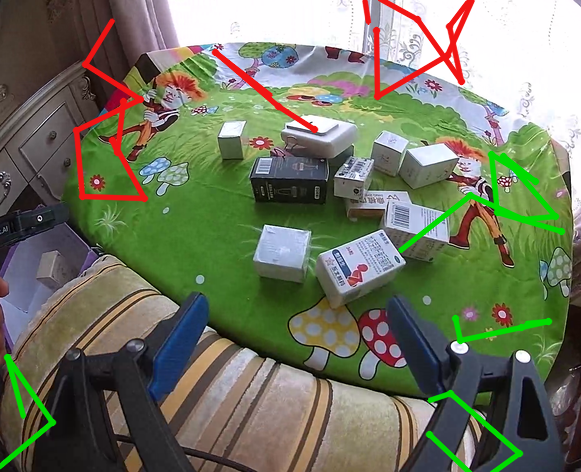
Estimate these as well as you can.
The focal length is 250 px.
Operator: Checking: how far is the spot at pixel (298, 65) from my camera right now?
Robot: ~51.7 cm
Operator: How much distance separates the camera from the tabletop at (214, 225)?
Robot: ~27.6 cm
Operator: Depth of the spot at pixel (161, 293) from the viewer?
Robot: ~22.6 cm
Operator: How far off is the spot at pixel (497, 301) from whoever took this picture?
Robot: ~20.3 cm
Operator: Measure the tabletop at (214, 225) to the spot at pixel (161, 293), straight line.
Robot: ~9.8 cm
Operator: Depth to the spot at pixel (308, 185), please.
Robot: ~26.2 cm
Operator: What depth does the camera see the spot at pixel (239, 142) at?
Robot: ~31.5 cm
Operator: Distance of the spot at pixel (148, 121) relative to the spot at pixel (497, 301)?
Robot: ~64.1 cm
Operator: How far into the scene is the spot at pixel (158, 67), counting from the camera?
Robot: ~40.8 cm
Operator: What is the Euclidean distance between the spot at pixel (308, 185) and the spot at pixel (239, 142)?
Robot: ~12.6 cm
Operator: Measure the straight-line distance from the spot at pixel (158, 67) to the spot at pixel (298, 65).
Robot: ~34.2 cm
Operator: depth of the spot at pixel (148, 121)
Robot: ~41.0 cm
